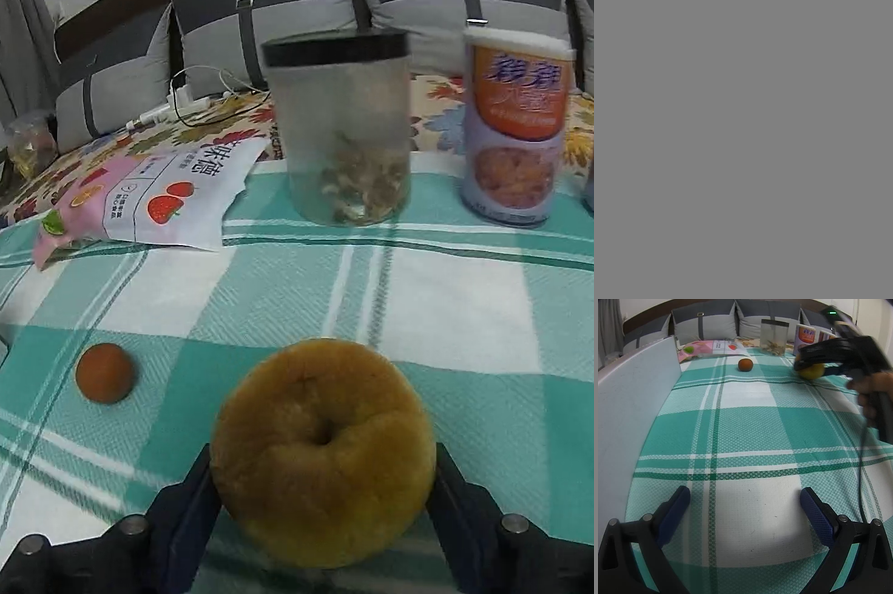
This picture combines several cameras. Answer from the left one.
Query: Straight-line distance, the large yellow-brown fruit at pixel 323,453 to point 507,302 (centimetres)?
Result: 12.6
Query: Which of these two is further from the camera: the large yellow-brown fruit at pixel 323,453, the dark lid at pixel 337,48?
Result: dark lid
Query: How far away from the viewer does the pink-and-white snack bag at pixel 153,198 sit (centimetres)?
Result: 25.2
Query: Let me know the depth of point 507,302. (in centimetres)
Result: 15.7
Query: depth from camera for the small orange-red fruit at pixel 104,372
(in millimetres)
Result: 155
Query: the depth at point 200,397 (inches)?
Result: 6.1
